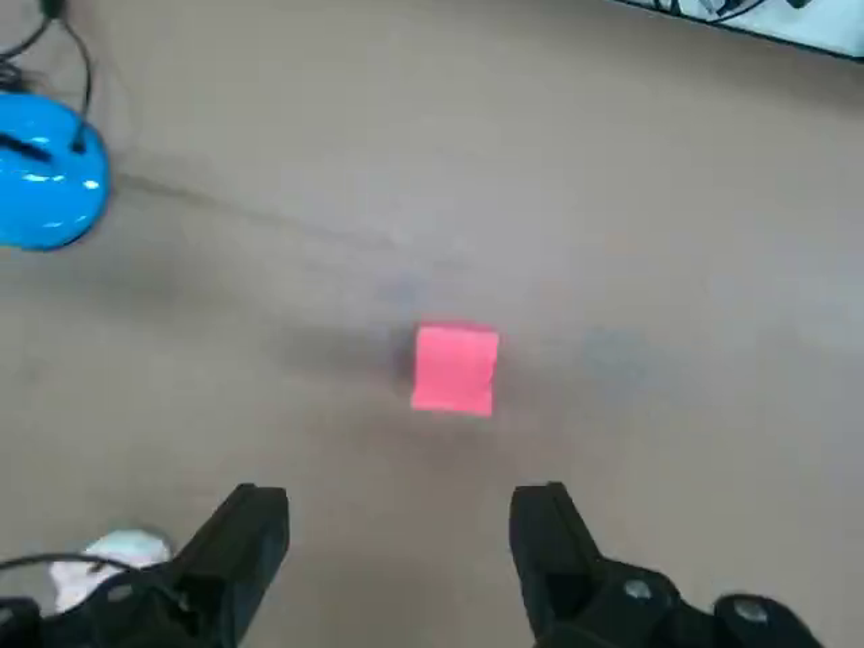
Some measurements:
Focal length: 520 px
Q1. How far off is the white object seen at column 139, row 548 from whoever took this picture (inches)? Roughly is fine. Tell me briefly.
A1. The depth is 19 in.

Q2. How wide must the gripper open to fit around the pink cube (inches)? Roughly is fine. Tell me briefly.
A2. I'd estimate 2 in.

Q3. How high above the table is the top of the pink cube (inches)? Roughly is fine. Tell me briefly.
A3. Its top is 5 in up.

